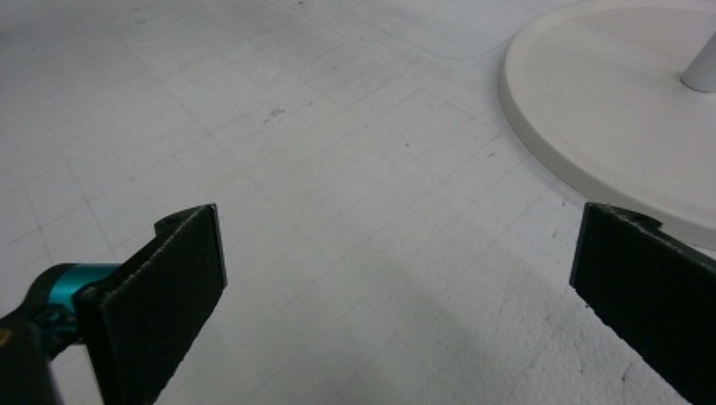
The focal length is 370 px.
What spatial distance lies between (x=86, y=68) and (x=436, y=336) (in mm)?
306

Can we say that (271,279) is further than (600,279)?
Yes

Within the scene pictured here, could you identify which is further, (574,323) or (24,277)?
(24,277)

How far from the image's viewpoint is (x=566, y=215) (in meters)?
0.166

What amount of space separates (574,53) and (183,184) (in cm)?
24.2

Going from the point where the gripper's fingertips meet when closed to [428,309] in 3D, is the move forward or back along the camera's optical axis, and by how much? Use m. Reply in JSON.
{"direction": "forward", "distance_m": 0.031}

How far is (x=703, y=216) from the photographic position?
149 mm

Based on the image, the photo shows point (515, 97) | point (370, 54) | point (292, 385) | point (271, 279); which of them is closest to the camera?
point (292, 385)

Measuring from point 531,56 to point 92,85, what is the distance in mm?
295

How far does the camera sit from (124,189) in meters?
0.193

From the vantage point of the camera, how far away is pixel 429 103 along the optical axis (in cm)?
22.0

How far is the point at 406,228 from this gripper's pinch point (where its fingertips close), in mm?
57

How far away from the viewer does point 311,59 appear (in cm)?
25.7

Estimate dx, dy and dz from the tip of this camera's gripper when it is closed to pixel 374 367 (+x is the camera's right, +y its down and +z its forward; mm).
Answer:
(-3, 53, 20)

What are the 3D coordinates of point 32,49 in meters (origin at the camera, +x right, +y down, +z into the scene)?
(-0.259, -0.122, 0.292)

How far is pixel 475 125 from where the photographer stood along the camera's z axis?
0.206 m

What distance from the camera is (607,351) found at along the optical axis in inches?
5.12

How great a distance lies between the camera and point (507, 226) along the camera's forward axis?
16.4 centimetres

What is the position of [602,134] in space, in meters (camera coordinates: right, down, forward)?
(0.121, -0.034, 0.181)

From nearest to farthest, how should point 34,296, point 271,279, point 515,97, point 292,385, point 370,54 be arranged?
1. point 34,296
2. point 292,385
3. point 271,279
4. point 515,97
5. point 370,54

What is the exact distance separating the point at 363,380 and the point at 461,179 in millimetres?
104

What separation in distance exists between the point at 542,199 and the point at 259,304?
136 mm

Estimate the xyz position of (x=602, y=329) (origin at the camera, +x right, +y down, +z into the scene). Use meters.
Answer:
(0.090, 0.047, 0.135)

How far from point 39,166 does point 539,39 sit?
31.2 cm

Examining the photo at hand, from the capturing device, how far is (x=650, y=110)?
18.9cm

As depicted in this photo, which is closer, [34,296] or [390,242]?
[34,296]

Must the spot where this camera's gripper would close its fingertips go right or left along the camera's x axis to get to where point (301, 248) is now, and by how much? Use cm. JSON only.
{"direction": "left", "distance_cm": 3.4}
